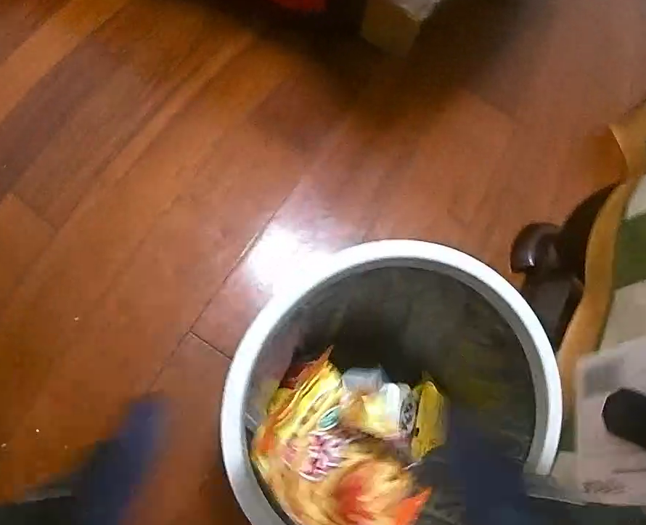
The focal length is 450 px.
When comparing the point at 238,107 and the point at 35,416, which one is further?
the point at 238,107

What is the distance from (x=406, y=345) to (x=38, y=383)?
46.6cm

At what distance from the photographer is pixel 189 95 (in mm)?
635

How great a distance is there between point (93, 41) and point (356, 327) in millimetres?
663

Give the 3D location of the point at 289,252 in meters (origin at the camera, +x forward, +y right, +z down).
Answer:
(0.587, -0.044, -0.013)

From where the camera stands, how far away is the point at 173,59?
2.134ft

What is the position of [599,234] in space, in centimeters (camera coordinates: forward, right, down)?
(38.5, 27.7, -3.1)

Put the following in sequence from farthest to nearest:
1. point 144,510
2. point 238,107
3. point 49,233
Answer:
point 238,107 → point 49,233 → point 144,510

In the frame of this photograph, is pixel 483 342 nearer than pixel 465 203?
Yes

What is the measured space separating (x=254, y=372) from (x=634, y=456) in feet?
0.825

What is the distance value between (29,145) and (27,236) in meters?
0.157

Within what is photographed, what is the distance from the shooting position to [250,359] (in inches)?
10.83

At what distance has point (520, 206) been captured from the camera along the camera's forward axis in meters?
0.666

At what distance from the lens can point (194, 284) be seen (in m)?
0.556

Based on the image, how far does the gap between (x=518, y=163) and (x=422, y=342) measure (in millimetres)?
436

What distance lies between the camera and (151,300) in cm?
54.1

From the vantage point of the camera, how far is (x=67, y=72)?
0.619 meters

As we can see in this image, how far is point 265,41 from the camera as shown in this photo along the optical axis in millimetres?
686

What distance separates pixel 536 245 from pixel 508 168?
0.152 metres

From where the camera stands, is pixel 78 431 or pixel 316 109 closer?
pixel 78 431

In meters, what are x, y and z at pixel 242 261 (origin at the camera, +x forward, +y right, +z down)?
(0.574, -0.105, -0.001)

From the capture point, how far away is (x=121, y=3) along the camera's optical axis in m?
0.676

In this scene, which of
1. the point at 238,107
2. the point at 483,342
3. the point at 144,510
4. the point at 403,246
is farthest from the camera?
the point at 238,107
